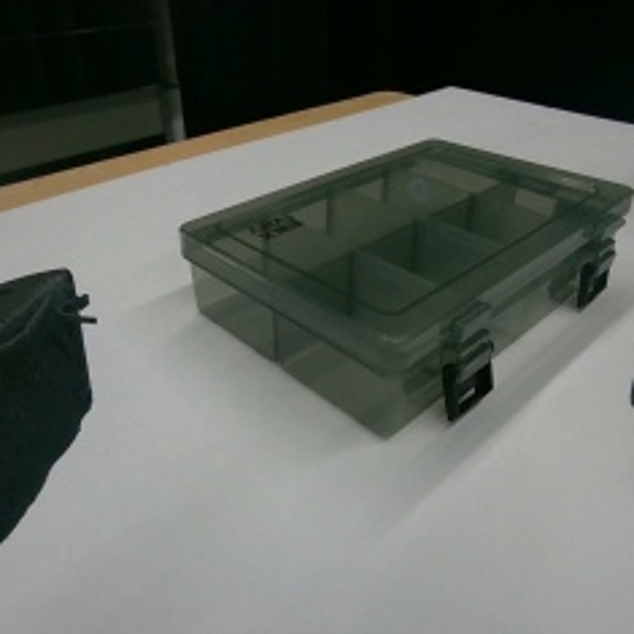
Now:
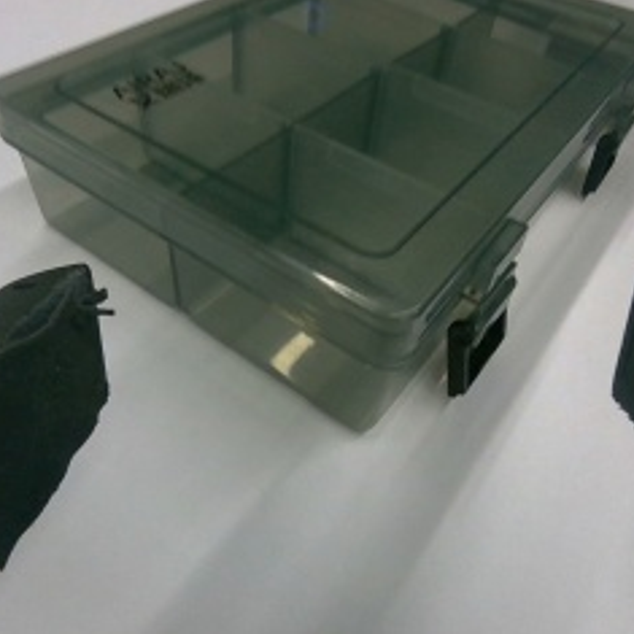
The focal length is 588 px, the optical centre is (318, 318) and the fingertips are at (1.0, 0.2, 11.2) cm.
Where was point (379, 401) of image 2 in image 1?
[394, 413]
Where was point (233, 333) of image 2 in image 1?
[312, 377]
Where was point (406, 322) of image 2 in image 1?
[400, 346]
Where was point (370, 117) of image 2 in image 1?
[415, 251]
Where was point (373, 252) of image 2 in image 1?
[387, 312]
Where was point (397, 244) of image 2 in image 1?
[402, 309]
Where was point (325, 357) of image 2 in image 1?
[368, 387]
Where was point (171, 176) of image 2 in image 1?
[281, 274]
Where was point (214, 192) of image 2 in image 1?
[306, 284]
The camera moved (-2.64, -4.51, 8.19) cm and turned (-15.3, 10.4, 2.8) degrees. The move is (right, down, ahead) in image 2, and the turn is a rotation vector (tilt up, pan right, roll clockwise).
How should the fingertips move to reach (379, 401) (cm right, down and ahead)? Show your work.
Match in image 1: (394, 413)
Lens distortion: small
Without the rotation = (394, 413) rotated by (15.3, -10.4, -2.8) degrees = (287, 253)
Parallax in y = 253 - 401 = -148 px
Pixels from centre = 253 - 318 = -65 px
Depth = (focal length × move down - pixels from centre × move ahead) / parallax = (588 × (-4.51) - (-65) × 8.19) / (-148) = (-2651.88 - (-532.35)) / (-148) = -2119.53 / (-148) = 14.3 cm
Right of the camera = (x - centre x) × depth / focal length = (379 - 318) × 14.3 / 588 = 1.5 cm
Down from the camera = (y - centre y) × depth / focal length = (401 - 318) × 14.3 / 588 = 2.0 cm
Offset = (right, down, depth) - fingertips = (1.5, 2.0, 14.3) - (1.0, 0.2, 11.2) = (0.5, 1.8, 3.1) cm
Between the fingers? no
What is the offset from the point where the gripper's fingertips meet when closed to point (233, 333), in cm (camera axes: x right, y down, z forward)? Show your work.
Match in image 1: (312, 377)
Lens distortion: small
Without the rotation = (312, 377) rotated by (15.3, -10.4, -2.8) degrees = (202, 221)
Parallax in y = 221 - 333 = -112 px
Pixels from centre = 221 - 318 = -97 px
Depth = (focal length × move down - pixels from centre × move ahead) / parallax = (588 × (-4.51) - (-97) × 8.19) / (-112) = (-2651.88 - (-794.43)) / (-112) = -1857.45 / (-112) = 16.6 cm
Right of the camera = (x - centre x) × depth / focal length = (233 - 318) × 16.6 / 588 = -2.4 cm
Down from the camera = (y - centre y) × depth / focal length = (333 - 318) × 16.6 / 588 = 0.4 cm
Offset = (right, down, depth) - fingertips = (-2.4, 0.4, 16.6) - (1.0, 0.2, 11.2) = (-3.4, 0.2, 5.4) cm
Between the fingers? no
